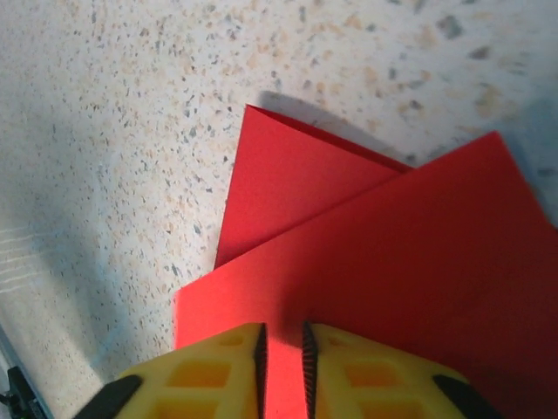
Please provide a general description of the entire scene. Red, paper-like pieces, one of which overlaps another, lie on a pale surface speckled with brown and grey. Two yellow gripper fingers with dark inner edges extend into view from the bottom of the image. Shadows fall across parts of the speckled surface.
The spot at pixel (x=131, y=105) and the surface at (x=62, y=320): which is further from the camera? surface at (x=62, y=320)
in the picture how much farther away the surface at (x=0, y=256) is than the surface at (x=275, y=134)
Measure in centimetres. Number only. 29.9
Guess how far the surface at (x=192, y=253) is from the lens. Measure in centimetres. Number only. 13.2
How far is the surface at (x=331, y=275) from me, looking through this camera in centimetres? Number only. 7.8
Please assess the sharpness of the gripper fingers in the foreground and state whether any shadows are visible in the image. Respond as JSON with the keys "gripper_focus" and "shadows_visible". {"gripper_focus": "blurry", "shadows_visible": true}
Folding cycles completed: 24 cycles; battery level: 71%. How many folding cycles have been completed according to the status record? According to the record, 24 folding cycles have been completed.
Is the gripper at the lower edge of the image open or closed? Nearly or fully closed.
